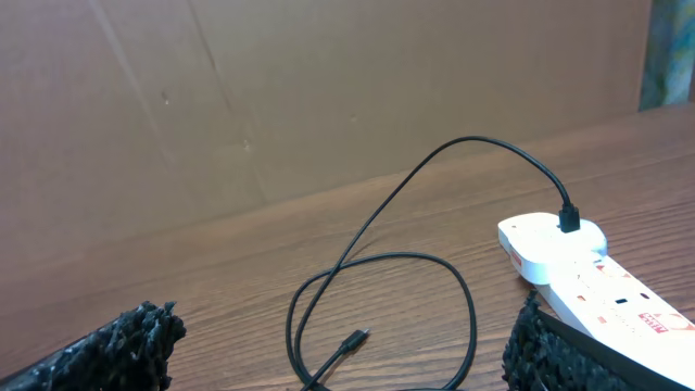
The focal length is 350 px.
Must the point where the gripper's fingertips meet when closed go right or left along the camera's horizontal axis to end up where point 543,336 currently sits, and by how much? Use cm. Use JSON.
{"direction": "right", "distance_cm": 4.7}

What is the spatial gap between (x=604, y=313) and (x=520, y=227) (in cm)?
11.0

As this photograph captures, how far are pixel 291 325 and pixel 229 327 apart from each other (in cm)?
7.5

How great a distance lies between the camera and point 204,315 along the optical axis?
1.355 ft

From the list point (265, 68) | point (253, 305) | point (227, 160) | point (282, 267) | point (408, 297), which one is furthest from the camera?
point (227, 160)

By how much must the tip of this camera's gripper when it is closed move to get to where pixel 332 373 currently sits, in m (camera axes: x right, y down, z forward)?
(-0.010, 0.119, 0.205)

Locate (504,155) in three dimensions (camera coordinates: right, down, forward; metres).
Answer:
(0.263, -0.062, 0.577)

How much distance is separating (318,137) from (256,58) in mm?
159

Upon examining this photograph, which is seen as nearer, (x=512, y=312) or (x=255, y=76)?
(x=512, y=312)

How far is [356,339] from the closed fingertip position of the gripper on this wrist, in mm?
241

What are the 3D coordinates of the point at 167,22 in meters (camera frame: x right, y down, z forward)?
(-0.269, -0.261, 0.532)

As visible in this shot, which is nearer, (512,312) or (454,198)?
(512,312)

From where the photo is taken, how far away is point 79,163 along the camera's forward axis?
2.039 ft

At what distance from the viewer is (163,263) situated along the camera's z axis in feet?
1.833

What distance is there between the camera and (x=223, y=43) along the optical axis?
0.545 metres

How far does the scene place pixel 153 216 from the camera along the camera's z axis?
667 mm

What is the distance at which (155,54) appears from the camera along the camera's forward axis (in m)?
0.551

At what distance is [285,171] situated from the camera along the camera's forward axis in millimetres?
633

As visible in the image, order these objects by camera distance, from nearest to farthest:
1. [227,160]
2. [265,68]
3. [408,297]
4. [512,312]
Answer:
[512,312], [408,297], [265,68], [227,160]

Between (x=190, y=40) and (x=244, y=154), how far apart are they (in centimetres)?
19.6

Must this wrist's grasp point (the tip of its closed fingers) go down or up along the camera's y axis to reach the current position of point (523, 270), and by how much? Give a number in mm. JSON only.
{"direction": "down", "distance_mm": 31}

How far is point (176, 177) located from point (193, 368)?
1.267ft

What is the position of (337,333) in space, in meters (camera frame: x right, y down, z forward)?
(-0.007, 0.134, 0.336)

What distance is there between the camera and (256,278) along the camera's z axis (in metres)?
0.453

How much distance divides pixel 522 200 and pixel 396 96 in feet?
0.842

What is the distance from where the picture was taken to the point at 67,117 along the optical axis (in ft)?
1.933

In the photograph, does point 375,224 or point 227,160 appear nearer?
point 375,224
